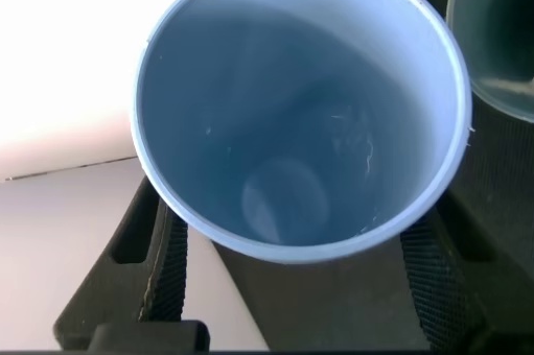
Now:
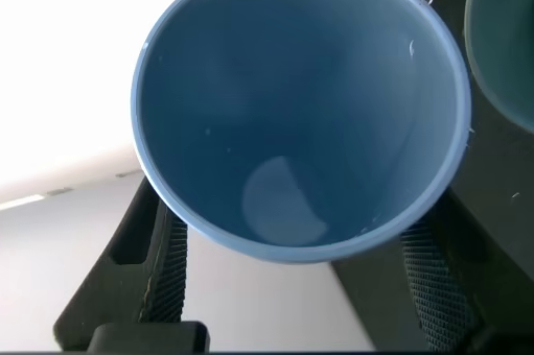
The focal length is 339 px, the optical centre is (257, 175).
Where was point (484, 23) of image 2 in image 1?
[462, 10]
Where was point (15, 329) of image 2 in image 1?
out of view
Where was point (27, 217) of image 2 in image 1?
out of view
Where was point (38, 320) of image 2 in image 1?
out of view
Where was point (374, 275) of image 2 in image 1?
[285, 287]
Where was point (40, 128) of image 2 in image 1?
out of view
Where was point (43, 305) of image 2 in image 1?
out of view
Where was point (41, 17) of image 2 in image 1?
out of view
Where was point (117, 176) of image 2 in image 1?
out of view
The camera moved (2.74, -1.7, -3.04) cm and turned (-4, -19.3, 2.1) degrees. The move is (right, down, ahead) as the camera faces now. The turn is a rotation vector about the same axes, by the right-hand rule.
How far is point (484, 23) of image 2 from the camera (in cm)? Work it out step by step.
In image 1: (462, 10)
Lens distortion: small
Corrected for the turn = (462, 10) rotated by (4, 19.3, -2.1) degrees = (675, -99)
Shift in x = 675 - 484 = 191 px
Pixels from centre = 675 - 257 = 418 px
Depth = (focal length * move right - pixels from centre * move ahead) / shift = (339 * 2.74 - 418 * (-3.04)) / 191 = (928.86 - (-1270.72)) / 191 = 2199.58 / 191 = 11.5 cm
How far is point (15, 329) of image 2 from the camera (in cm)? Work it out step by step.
In image 1: out of view, so can't triangulate
Estimated depth ~ 47.3 cm
